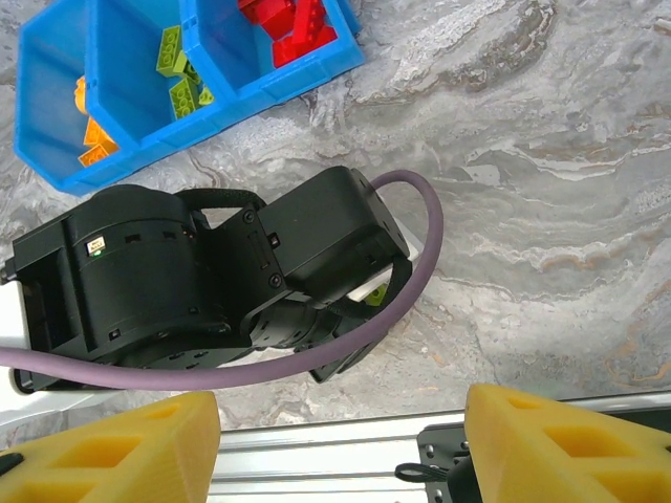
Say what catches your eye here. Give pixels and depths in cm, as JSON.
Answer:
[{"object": "bin", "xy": [136, 115], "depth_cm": 51.3}]

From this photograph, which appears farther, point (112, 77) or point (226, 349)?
point (112, 77)

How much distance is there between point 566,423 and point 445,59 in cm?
41.8

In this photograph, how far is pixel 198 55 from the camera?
41.7 cm

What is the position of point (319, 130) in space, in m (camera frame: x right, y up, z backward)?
(-0.020, 0.138, -0.464)

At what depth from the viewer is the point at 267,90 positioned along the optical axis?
44.5 centimetres

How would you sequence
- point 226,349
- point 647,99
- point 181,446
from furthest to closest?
point 647,99 > point 226,349 > point 181,446

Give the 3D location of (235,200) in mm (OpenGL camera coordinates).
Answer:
(-59, 30, -240)

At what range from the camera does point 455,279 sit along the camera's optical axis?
372mm

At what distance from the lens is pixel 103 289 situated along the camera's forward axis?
0.15 m

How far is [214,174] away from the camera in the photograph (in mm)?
521

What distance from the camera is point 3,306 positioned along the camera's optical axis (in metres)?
0.16

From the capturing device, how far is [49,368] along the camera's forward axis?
0.482 feet

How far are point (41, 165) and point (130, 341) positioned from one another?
53.1 centimetres

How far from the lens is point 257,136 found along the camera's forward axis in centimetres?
50.2

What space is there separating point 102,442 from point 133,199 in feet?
0.41

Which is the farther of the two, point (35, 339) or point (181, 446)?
point (35, 339)

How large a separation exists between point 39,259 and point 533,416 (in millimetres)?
184
